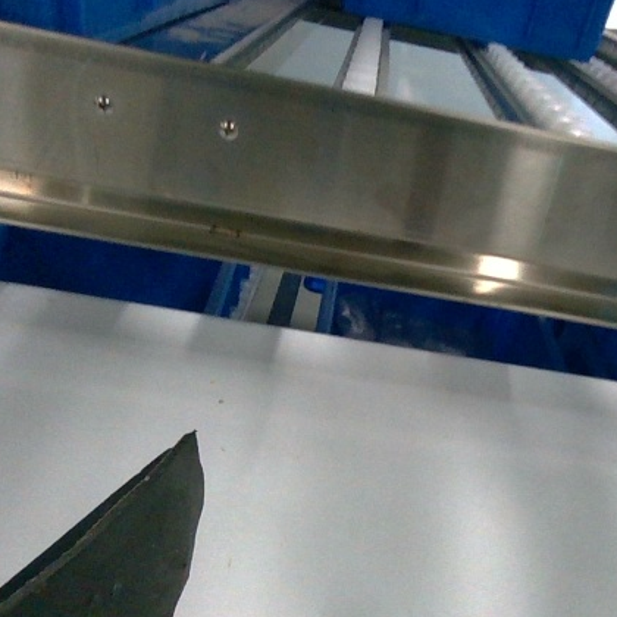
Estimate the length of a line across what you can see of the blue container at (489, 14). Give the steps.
Physical size ≈ 29.2 cm
Opposite edges: (365, 14), (607, 14)
Apparent size = 607 - 365 = 242 px
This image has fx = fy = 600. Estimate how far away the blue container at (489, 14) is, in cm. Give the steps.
Distance = focal length * physical size / apparent size = 600 * 29.2 / 242 = 72.4 cm
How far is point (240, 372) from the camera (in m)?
0.37
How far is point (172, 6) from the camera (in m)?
0.40
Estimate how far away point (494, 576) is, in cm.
30.2
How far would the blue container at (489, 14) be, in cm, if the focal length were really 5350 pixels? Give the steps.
Distance = focal length * physical size / apparent size = 5350 * 29.2 / 242 = 645.5 cm
